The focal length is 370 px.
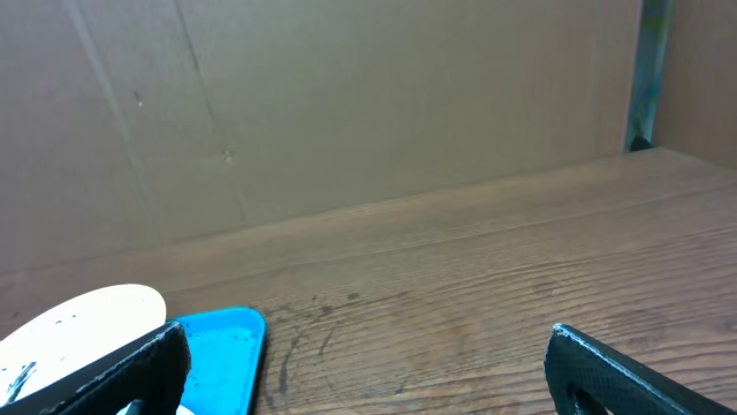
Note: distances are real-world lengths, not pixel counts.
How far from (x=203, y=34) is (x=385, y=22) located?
26.3 centimetres

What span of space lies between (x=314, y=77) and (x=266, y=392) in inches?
17.03

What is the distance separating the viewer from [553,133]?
25.00 inches

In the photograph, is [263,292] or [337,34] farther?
[337,34]

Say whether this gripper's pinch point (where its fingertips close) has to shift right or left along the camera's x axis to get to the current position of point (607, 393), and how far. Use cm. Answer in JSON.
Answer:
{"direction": "right", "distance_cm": 4.7}

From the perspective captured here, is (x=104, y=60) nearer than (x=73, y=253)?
Yes

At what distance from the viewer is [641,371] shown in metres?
0.067

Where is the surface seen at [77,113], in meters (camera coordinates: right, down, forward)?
(-0.431, -0.139, 0.555)

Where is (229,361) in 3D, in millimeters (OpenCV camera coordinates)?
(-129, 148, 354)

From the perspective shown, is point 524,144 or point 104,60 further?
point 524,144

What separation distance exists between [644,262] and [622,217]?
10.1 centimetres

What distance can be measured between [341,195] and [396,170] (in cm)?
10.3

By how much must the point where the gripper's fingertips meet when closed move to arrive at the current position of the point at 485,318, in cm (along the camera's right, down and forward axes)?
(11.4, 7.2, 25.8)

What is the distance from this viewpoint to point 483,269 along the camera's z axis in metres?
0.423

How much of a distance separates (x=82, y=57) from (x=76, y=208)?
241mm

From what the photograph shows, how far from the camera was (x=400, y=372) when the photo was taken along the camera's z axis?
1.028ft

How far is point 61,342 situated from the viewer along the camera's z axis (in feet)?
1.313

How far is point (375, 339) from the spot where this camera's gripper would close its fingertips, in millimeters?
275

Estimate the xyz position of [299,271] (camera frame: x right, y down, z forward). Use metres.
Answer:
(-0.085, 0.085, 0.486)

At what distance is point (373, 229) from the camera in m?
0.554

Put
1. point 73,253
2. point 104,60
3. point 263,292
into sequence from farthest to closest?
point 73,253 > point 104,60 > point 263,292

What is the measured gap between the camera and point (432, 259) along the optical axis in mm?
457

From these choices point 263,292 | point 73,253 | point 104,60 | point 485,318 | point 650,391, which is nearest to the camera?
point 650,391

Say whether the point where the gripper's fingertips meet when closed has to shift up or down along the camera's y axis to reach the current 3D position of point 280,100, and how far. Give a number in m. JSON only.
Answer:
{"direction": "up", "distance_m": 0.197}

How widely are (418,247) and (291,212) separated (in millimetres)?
253

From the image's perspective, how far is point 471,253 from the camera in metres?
0.455

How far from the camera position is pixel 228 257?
55.3 centimetres
